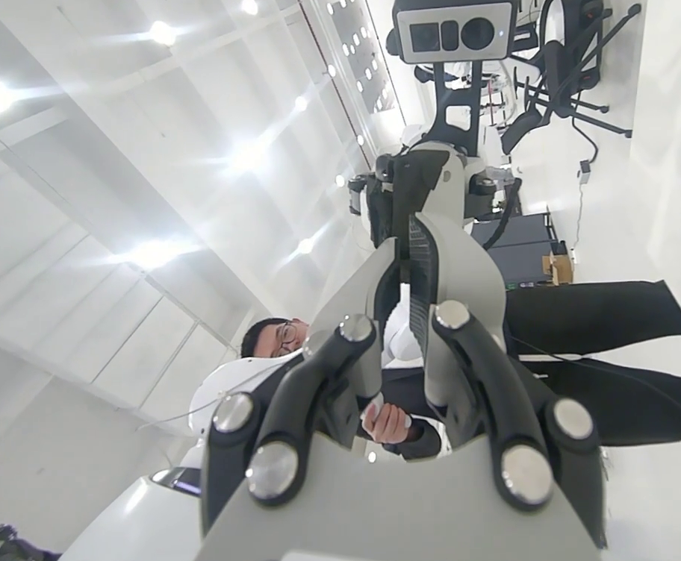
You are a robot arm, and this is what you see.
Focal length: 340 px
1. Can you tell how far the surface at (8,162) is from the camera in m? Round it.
3.1 m
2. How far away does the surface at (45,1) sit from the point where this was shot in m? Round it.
3.1 m
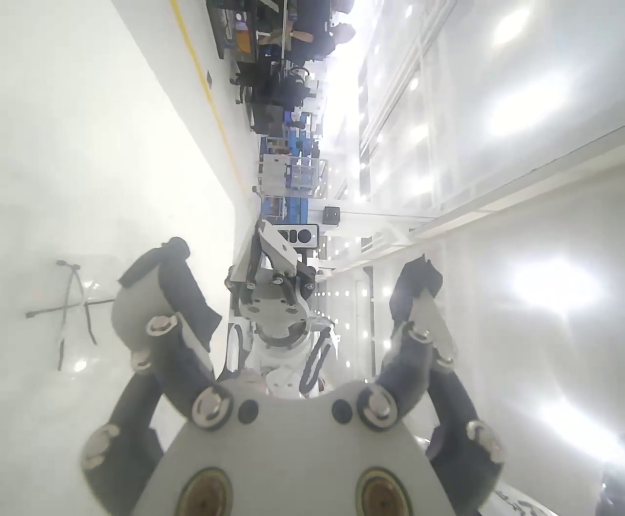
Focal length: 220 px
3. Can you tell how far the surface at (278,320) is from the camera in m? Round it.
0.2 m
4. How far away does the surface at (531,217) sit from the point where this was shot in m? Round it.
3.5 m
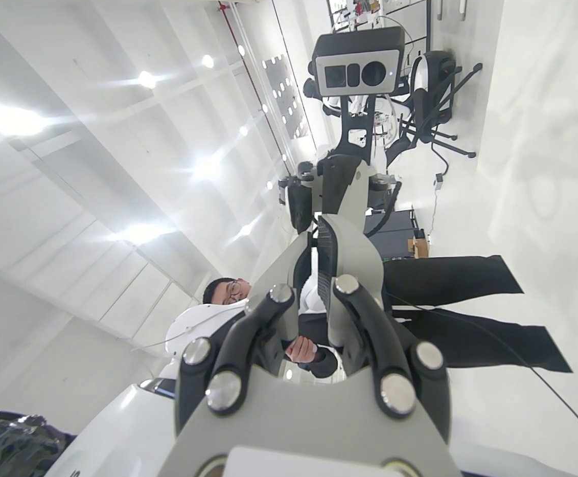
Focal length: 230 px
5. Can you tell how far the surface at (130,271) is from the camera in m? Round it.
3.7 m
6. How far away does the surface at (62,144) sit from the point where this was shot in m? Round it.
3.1 m
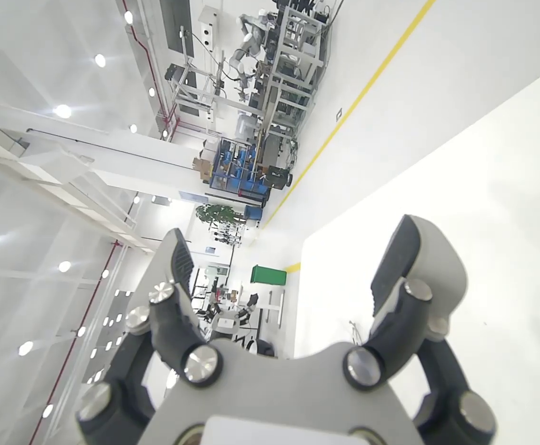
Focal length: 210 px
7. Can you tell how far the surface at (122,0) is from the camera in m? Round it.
4.2 m
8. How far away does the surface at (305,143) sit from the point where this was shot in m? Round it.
3.5 m
